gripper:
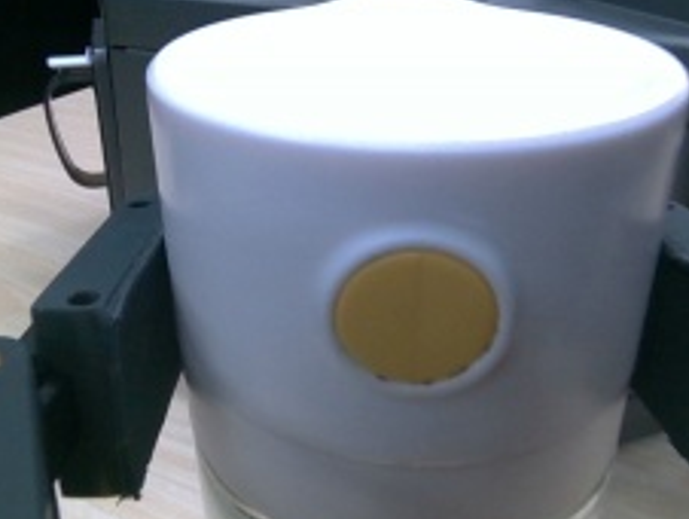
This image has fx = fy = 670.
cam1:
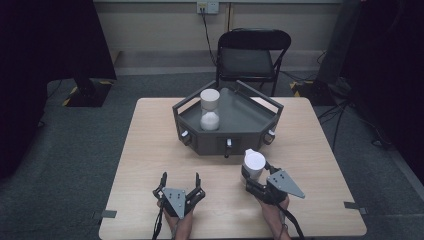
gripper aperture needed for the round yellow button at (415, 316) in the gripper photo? ~1.6 cm
